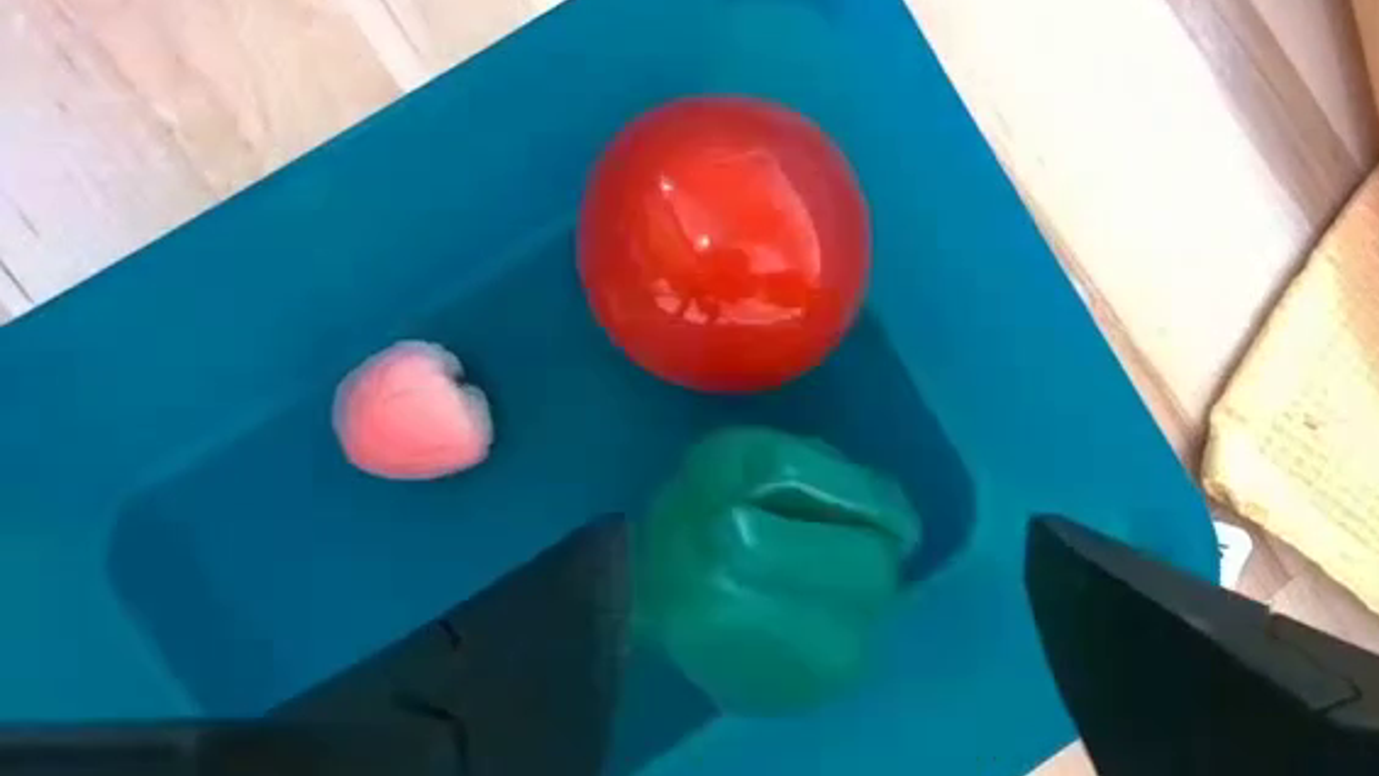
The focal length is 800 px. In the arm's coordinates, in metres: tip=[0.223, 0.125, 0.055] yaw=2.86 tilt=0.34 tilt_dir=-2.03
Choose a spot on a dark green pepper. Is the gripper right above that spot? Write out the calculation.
Dark green pepper: pixel (779, 562)
Going straight down, the gripper lands at: (829, 521)
Offset right in the picture ≈ -0.008 m
Offset up in the picture ≈ -0.007 m
Picture right, in the arm's axes = (cos(yaw), sin(yaw)) = (cos(2.86), sin(2.86)) = (-0.961, 0.278)
Picture up, in the arm's axes = (-sin(yaw), cos(yaw)) = (-0.278, -0.961)
Move = offset right × picture right + offset up × picture up = -0.008 × (-0.961, 0.278) + (-0.007) × (-0.278, -0.961) = (0.010, 0.005) m
Target = tip + move = (0.223, 0.125) + (0.010, 0.005) = (0.233, 0.130) m
Length of the move = √(0.010² + 0.005²) = 0.011 m
Lined up (within 0.02 m)? 0.011 < 0.02, so yes
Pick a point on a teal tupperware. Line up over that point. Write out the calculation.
Teal tupperware: pixel (220, 342)
Going straight down, the gripper lands at: (829, 521)
Offset right in the picture ≈ -0.122 m
Offset up in the picture ≈ 0.031 m
Picture right, in the arm's axes = (cos(yaw), sin(yaw)) = (cos(2.86), sin(2.86)) = (-0.961, 0.278)
Picture up, in the arm's axes = (-sin(yaw), cos(yaw)) = (-0.278, -0.961)
Move = offset right × picture right + offset up × picture up = -0.122 × (-0.961, 0.278) + 0.031 × (-0.278, -0.961) = (0.109, -0.064) m
Target = tip + move = (0.223, 0.125) + (0.109, -0.064) = (0.332, 0.061) m
Length of the move = √(0.109² + (-0.064)²) = 0.126 m
Lined up already (within 0.02 m)? 0.126 ≥ 0.02, so no
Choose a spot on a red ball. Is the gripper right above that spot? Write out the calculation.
Red ball: pixel (723, 240)
Going straight down, the gripper lands at: (829, 521)
Offset right in the picture ≈ -0.017 m
Offset up in the picture ≈ 0.045 m
Picture right, in the arm's axes = (cos(yaw), sin(yaw)) = (cos(2.86), sin(2.86)) = (-0.961, 0.278)
Picture up, in the arm's axes = (-sin(yaw), cos(yaw)) = (-0.278, -0.961)
Move = offset right × picture right + offset up × picture up = -0.017 × (-0.961, 0.278) + 0.045 × (-0.278, -0.961) = (0.004, -0.048) m
Target = tip + move = (0.223, 0.125) + (0.004, -0.048) = (0.227, 0.077) m
Length of the move = √(0.004² + (-0.048)²) = 0.048 m
Lined up (within 0.02 m)? 0.048 ≥ 0.02, so no
